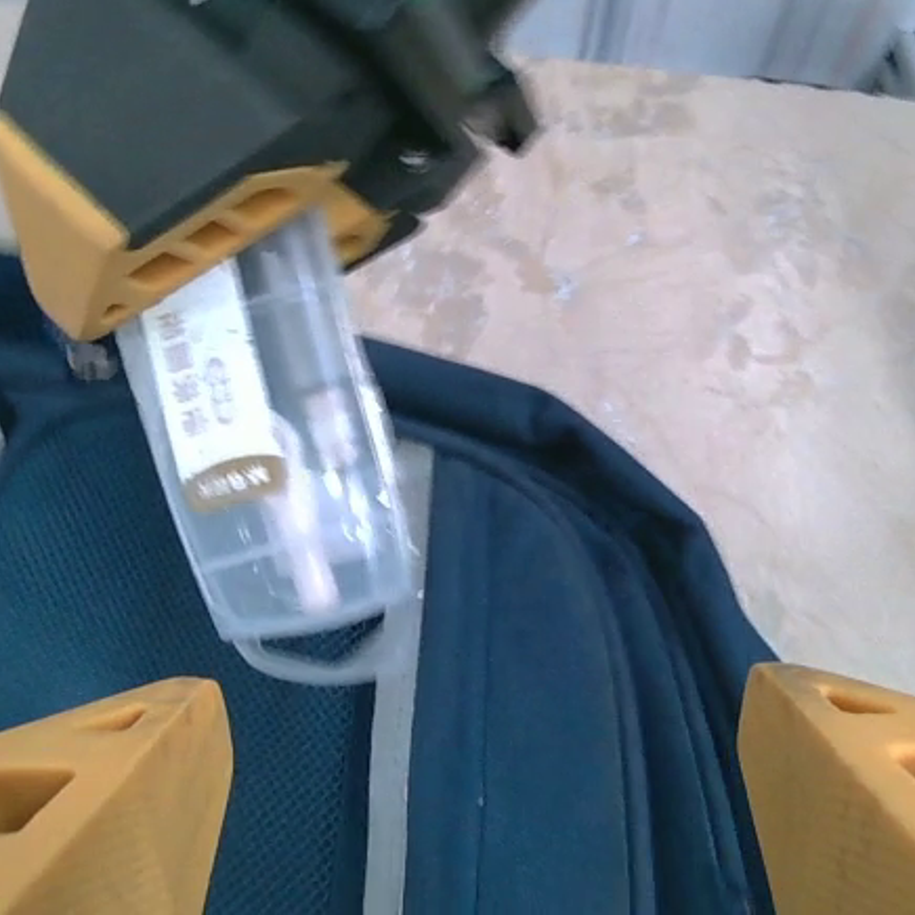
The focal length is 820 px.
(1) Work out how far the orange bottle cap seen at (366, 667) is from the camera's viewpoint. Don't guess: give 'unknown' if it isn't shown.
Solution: unknown
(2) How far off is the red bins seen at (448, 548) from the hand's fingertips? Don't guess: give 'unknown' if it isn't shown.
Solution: unknown
(3) is there a blue cloth here
True or false?
Solution: true
